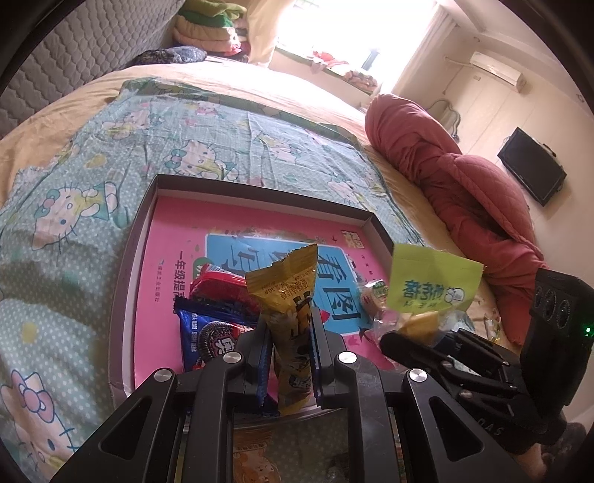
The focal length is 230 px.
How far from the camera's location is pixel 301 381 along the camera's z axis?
11.2cm

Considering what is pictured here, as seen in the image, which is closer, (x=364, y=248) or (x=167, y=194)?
(x=167, y=194)

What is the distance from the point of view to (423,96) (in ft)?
7.203

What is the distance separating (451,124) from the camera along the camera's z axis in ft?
7.047

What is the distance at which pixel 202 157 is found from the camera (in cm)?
29.5

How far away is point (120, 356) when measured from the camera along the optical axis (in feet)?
0.335

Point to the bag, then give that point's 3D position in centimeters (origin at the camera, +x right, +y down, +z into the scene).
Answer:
(432, 281), at (9.3, 1.8, 13.1)

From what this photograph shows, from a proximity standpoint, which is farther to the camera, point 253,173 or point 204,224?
point 253,173

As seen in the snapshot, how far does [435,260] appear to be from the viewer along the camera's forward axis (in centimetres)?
12.9

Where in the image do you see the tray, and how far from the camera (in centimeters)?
[136, 238], 15.7 centimeters

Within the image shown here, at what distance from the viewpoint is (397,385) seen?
6.5 cm

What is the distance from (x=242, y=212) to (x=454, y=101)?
344.6 centimetres

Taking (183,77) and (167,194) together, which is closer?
(167,194)

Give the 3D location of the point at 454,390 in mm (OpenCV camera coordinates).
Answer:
(84, 70, 81)

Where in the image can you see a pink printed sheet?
[178, 230]

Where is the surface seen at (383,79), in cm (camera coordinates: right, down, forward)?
(122.7, -236.4, 224.6)

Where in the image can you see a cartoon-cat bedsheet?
(74,185)

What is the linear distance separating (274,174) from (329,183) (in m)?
0.112

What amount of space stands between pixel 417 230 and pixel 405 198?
0.141m

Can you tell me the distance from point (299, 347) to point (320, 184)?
32.8 centimetres

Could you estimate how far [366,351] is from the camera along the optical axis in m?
0.200
